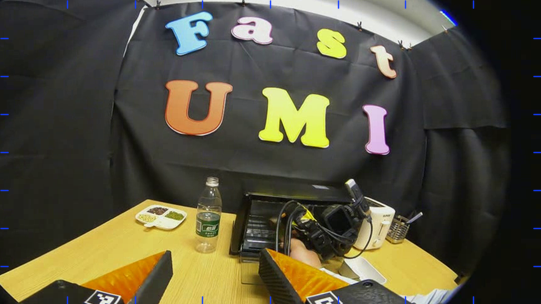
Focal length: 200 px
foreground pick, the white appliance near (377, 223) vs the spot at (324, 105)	the white appliance near (377, 223)
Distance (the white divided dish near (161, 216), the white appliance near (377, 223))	67 cm
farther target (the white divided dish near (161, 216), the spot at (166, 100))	the spot at (166, 100)
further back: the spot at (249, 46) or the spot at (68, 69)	the spot at (249, 46)
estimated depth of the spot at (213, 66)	84 cm
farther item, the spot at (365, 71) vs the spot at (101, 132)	the spot at (365, 71)
